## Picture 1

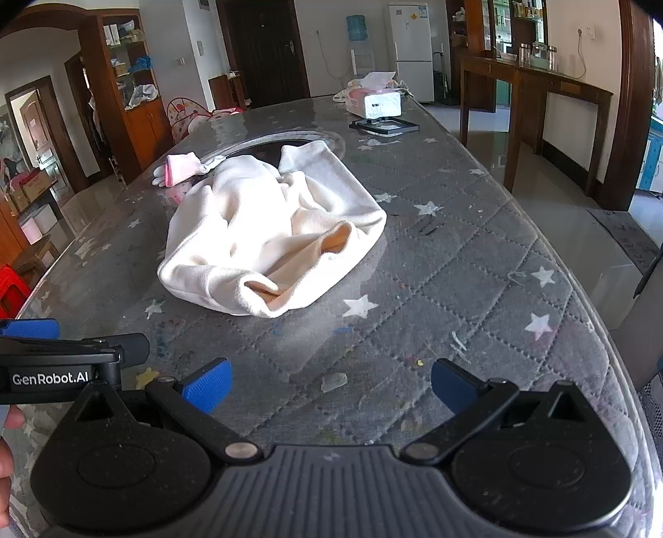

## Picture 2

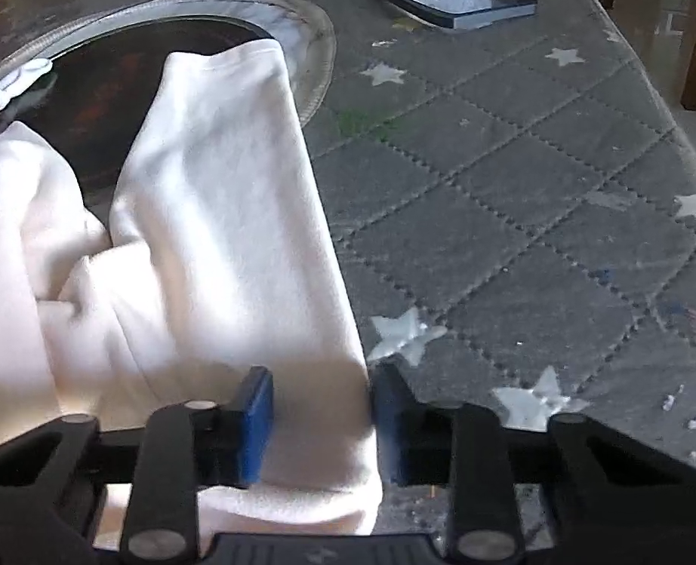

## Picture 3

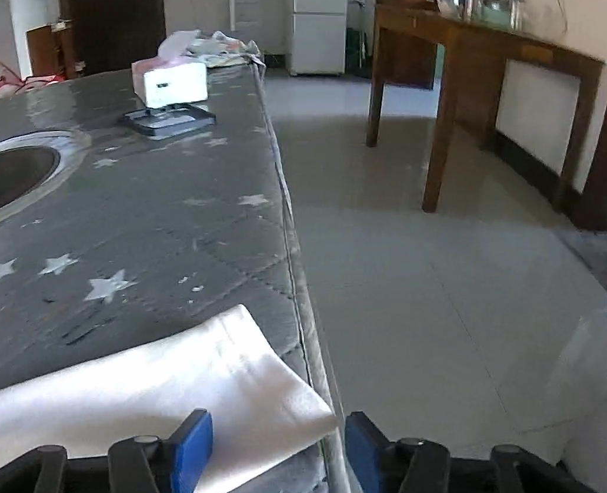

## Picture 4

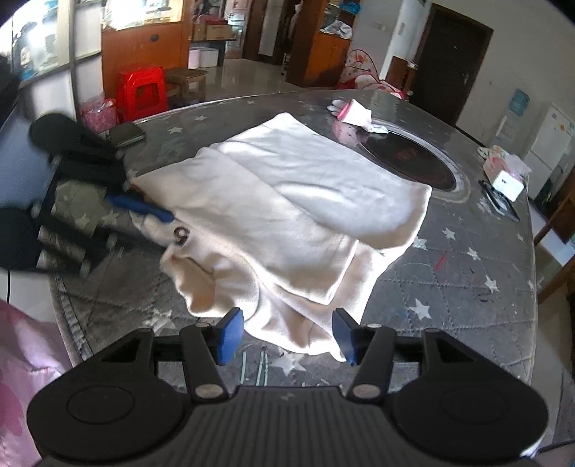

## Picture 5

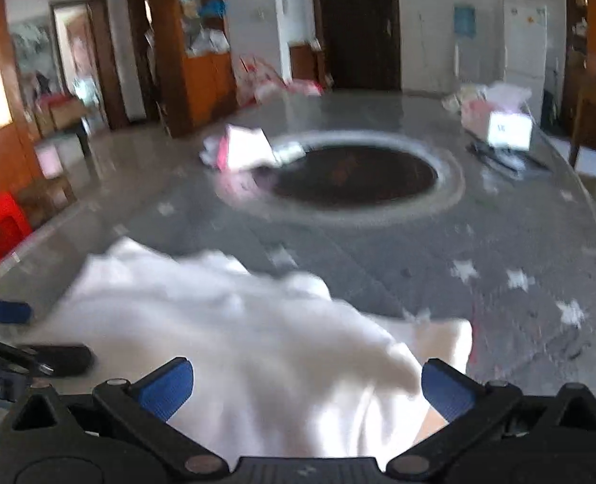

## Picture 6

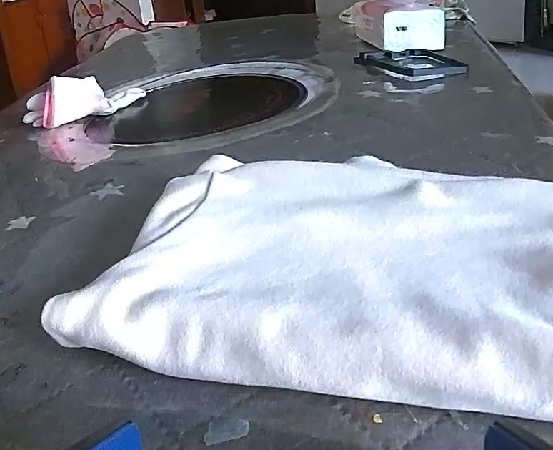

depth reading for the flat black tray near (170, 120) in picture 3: 19 inches
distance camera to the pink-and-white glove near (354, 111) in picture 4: 20 inches
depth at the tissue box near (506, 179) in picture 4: 19 inches
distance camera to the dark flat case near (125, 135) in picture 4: 13 inches
